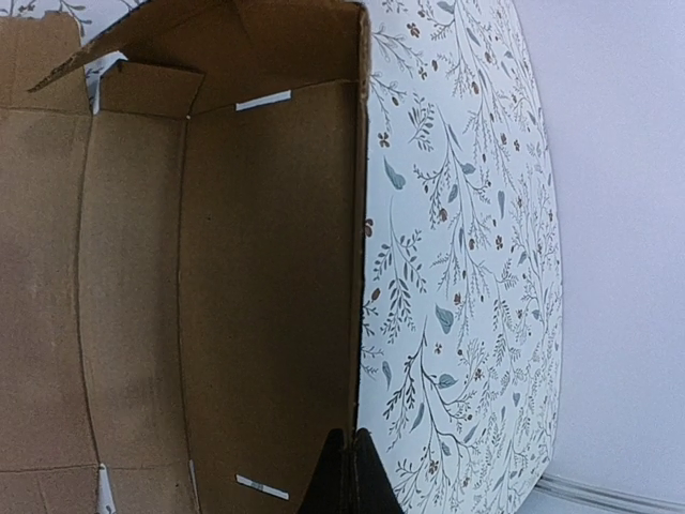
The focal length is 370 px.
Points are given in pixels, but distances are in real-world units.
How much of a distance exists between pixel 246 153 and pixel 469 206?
243mm

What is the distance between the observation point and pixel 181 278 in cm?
17.5

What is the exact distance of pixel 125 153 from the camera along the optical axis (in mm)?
152

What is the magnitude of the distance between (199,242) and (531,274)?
0.417 meters

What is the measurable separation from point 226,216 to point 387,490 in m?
0.133

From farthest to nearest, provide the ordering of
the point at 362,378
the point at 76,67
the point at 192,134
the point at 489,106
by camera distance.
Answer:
the point at 489,106 → the point at 362,378 → the point at 192,134 → the point at 76,67

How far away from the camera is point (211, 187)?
165 mm

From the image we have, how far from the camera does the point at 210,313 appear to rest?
166 mm

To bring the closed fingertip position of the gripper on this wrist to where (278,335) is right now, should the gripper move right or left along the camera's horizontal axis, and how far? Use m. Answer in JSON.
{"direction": "left", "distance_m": 0.028}

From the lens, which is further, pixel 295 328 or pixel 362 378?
pixel 362 378

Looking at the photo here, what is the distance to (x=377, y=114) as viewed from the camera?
25.6 centimetres

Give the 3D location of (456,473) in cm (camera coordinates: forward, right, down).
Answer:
(33.5, 12.2, 23.8)

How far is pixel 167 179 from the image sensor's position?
0.169m

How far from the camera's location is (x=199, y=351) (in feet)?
0.556

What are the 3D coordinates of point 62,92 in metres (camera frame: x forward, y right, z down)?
(0.124, -0.132, -0.076)

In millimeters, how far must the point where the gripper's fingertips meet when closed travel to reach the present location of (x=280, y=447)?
73

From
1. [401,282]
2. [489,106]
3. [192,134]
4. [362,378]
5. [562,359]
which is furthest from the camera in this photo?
[562,359]

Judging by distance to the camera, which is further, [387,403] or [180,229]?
[387,403]

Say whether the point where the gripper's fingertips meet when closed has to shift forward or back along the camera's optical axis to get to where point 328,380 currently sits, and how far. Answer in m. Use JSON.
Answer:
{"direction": "forward", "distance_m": 0.043}

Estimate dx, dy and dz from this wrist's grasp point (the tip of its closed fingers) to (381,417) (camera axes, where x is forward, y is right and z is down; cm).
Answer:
(16.5, 2.7, 7.1)

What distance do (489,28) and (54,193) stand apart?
0.502m

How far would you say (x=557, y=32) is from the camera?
0.439m

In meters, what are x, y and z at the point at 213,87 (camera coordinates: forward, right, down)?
(0.148, -0.060, -0.077)

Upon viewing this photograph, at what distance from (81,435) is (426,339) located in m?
0.253

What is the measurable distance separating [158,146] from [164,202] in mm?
29

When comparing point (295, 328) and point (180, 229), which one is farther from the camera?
point (180, 229)

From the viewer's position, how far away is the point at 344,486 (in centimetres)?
7.0
